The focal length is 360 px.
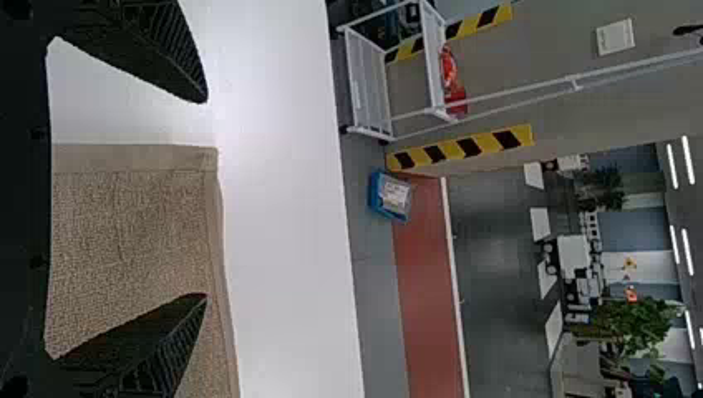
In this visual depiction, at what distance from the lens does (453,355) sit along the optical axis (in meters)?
2.641

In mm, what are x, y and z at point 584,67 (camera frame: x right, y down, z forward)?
(1023, -573, 1563)

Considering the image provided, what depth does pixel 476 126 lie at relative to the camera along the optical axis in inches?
71.47

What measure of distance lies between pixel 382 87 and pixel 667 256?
43.001ft

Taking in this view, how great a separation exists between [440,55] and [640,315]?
8376 mm

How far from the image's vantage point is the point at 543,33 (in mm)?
1660

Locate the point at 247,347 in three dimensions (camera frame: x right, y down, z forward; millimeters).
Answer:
(-83, 121, 287)

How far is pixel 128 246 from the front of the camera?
221 mm

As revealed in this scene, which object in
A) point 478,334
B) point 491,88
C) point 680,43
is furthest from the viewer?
point 478,334

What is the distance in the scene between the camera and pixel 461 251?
122.36 inches

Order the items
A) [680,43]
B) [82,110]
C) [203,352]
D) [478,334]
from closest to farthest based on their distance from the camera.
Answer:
[82,110], [203,352], [680,43], [478,334]

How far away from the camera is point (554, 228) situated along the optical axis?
25.726ft

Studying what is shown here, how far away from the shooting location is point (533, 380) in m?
4.517

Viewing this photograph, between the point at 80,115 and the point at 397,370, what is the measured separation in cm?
210.1

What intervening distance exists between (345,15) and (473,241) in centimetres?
230.4

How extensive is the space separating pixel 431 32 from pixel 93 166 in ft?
5.780

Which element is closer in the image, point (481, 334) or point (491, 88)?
point (491, 88)

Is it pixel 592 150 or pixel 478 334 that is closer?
pixel 592 150

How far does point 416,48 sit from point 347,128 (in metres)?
0.673

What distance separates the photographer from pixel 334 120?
41.2 centimetres

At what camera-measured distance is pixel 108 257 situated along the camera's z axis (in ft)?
0.695

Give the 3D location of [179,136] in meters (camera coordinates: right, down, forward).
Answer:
(-0.127, -0.045, 0.265)

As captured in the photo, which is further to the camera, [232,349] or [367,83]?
[367,83]
